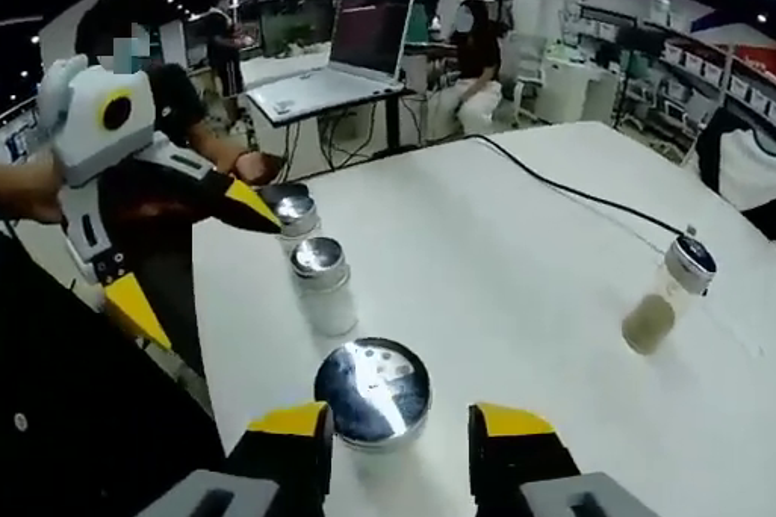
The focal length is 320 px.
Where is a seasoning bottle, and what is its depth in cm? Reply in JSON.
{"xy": [321, 271], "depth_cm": 23.5}
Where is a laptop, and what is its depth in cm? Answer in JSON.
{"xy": [362, 71], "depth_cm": 60.4}
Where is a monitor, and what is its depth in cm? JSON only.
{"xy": [375, 8], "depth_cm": 51.2}
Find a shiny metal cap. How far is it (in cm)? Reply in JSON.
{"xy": [298, 215], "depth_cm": 28.9}
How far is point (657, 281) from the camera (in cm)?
23.4
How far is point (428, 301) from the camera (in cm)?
32.3
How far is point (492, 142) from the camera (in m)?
0.590
